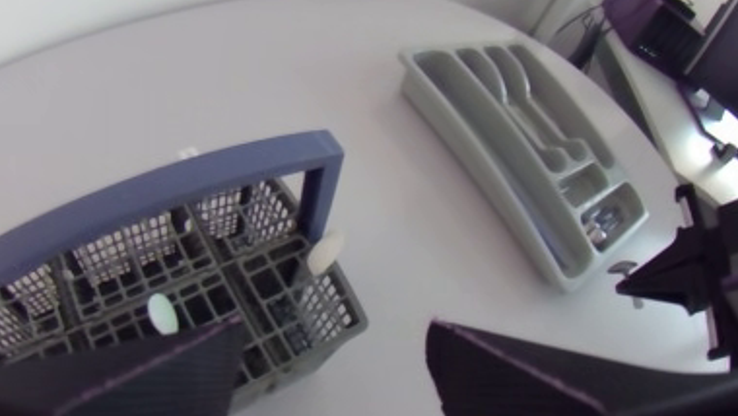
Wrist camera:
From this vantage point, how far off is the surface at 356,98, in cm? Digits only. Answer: 54.8
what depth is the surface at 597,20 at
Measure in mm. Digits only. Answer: 1174
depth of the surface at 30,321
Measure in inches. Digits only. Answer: 7.5
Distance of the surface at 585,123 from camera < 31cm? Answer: Nope.
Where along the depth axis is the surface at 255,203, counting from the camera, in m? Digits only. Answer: 0.281
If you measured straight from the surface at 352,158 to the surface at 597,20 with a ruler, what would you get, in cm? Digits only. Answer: 114.8
